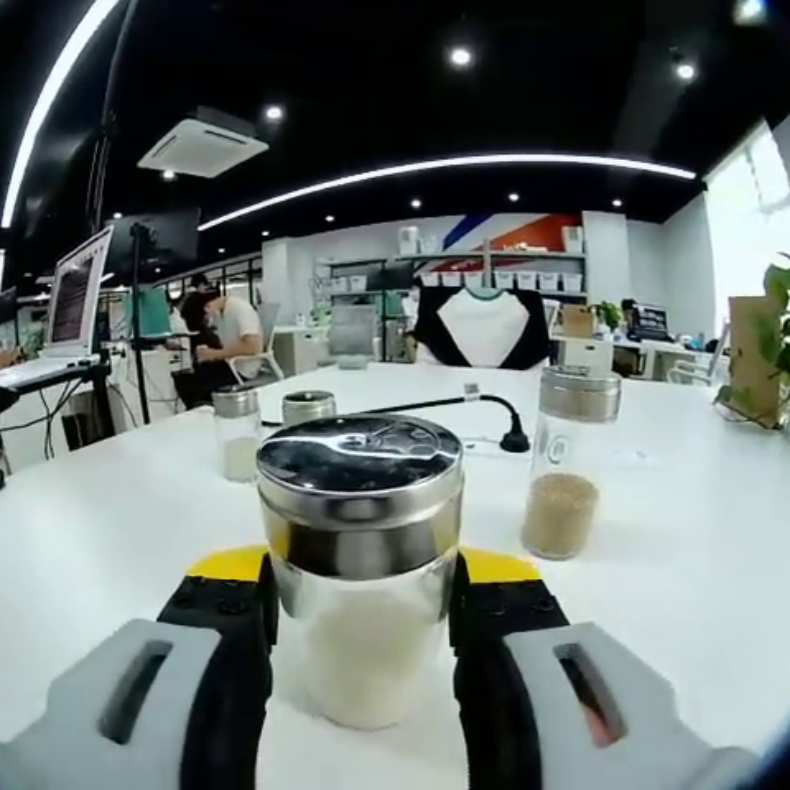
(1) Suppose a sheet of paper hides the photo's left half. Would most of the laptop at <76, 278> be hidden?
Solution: yes
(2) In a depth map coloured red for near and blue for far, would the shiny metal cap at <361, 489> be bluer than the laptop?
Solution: no
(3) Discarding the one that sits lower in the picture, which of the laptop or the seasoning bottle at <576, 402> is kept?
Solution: the laptop
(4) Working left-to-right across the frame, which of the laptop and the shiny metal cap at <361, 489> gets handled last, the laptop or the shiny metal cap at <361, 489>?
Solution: the shiny metal cap
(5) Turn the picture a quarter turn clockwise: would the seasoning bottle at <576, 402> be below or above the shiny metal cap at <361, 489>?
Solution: below
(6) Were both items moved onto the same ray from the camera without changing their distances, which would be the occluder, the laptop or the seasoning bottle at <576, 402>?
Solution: the seasoning bottle
